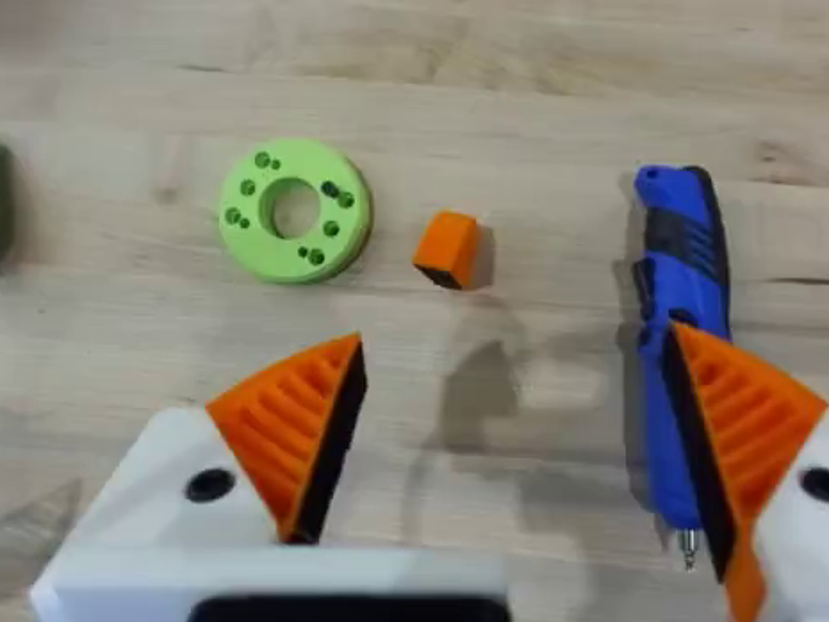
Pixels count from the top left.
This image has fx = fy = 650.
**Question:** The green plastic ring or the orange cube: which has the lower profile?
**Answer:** green plastic ring

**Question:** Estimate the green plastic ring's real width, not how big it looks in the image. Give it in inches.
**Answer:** 3.6

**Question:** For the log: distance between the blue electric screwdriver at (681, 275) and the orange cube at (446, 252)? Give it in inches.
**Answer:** 5.3

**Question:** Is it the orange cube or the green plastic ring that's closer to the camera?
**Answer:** orange cube

